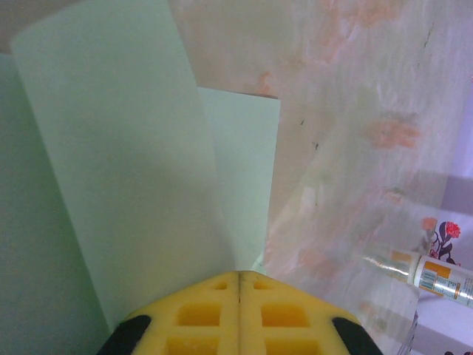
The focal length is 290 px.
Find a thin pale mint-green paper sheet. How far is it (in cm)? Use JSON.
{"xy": [111, 86], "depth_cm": 5.6}
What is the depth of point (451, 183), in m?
0.56
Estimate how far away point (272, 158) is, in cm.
10.0
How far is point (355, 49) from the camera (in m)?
0.13
